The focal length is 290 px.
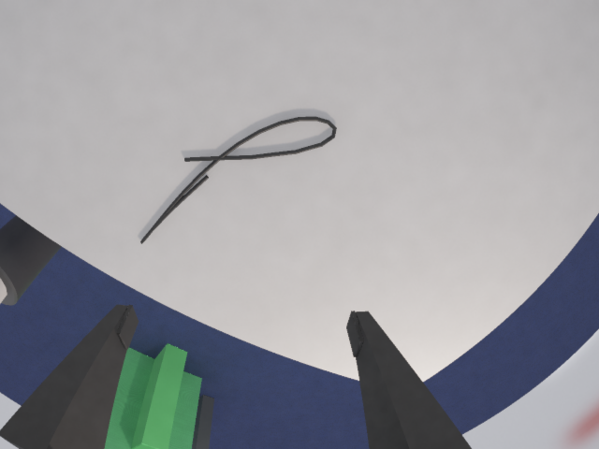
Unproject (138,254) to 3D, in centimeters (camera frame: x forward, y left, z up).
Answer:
(23.8, 14.8, -2.8)

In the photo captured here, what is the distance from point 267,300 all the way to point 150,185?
15.5 centimetres

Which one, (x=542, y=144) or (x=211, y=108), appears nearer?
(x=211, y=108)

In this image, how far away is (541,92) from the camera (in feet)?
0.63

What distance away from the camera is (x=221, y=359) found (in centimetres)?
130.6

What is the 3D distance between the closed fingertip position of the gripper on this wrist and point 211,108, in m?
0.14

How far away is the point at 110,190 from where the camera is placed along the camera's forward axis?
204 millimetres

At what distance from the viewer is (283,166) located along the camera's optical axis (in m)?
0.21

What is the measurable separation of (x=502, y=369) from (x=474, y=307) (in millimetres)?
2446

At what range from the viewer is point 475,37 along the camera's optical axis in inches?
6.66

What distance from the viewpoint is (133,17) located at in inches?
5.53

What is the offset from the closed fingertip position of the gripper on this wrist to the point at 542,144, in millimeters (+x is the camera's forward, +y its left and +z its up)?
(95, -278, 123)

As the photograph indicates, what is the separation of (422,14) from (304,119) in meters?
0.12

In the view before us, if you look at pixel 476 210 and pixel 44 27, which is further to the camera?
pixel 476 210

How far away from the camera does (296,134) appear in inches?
7.89

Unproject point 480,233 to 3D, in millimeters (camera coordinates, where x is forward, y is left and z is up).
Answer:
(266, -190, -9)

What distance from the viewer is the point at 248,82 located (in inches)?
7.01

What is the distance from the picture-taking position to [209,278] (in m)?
0.26

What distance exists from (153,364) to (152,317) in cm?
35.8

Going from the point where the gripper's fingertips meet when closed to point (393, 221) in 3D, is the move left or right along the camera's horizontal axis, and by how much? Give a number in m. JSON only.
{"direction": "right", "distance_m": 0.109}

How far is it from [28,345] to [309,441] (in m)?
2.42

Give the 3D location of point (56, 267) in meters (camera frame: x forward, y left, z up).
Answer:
(0.940, 1.040, -0.188)

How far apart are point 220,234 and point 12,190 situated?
0.22 metres
